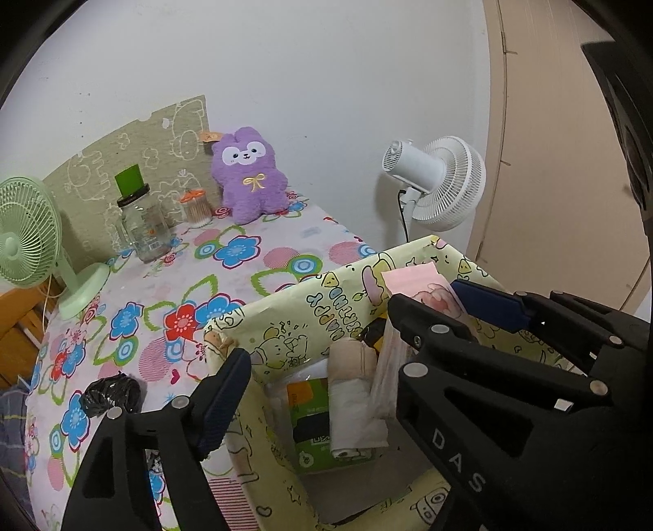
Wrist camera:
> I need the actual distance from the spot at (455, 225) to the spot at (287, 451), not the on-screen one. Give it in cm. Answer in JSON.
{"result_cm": 64}
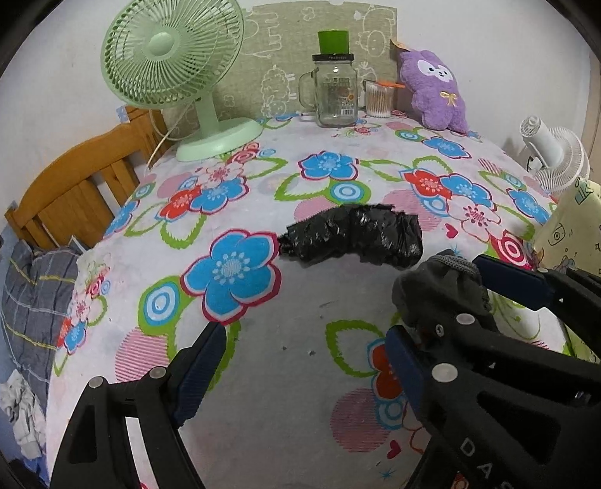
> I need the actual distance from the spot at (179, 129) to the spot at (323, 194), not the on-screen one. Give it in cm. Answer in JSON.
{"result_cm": 45}
